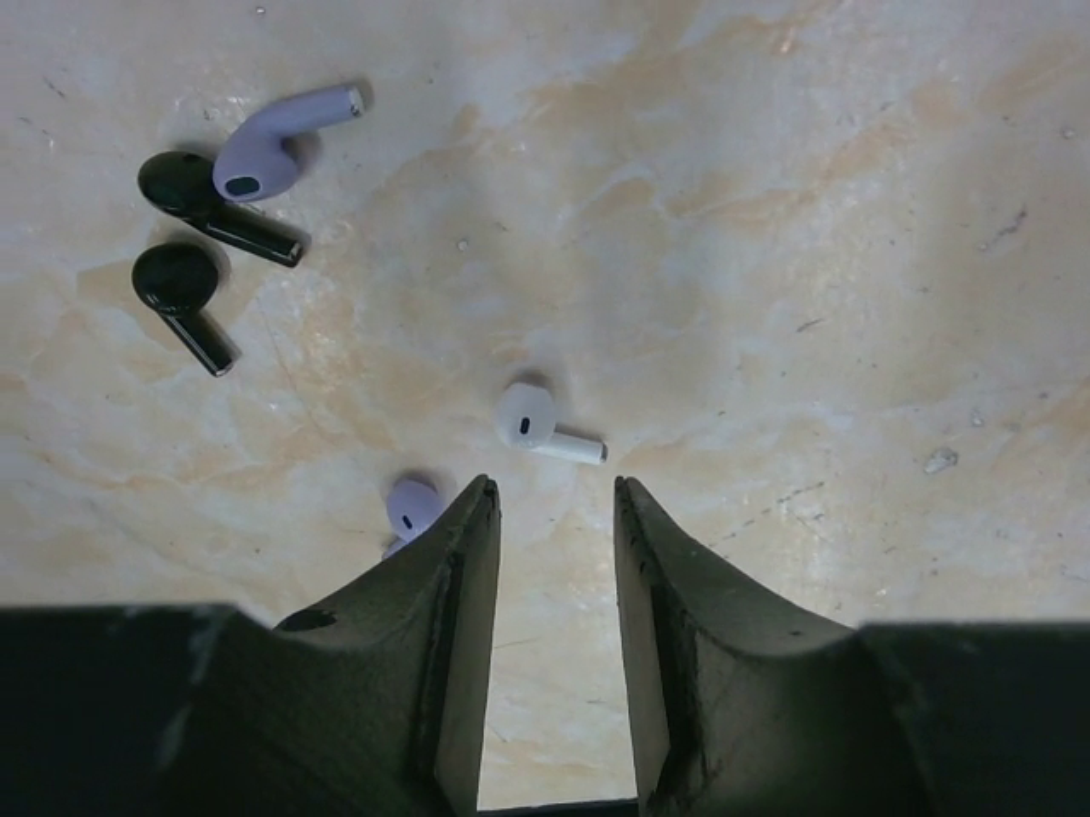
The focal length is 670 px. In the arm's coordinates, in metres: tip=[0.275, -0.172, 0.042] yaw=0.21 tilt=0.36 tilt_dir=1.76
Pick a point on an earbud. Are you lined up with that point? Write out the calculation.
Earbud: at (256, 169)
Spot straight below the gripper: (558, 432)
Gap right in the picture ≈ -0.057 m
Gap up in the picture ≈ 0.069 m
Picture right, in the arm's axes = (cos(yaw), sin(yaw)) = (cos(0.21), sin(0.21)) = (0.978, 0.208)
Picture up, in the arm's axes = (-sin(yaw), cos(yaw)) = (-0.208, 0.978)
Move = gap right × picture right + gap up × picture up = -0.057 × (0.978, 0.208) + 0.069 × (-0.208, 0.978) = (-0.070, 0.056) m
Target = tip + move = (0.275, -0.172) + (-0.070, 0.056) = (0.205, -0.116) m
Distance to move = √((-0.070)² + 0.056²) = 0.090 m
Lined up (within 0.02 m)? 0.090 ≥ 0.02, so no
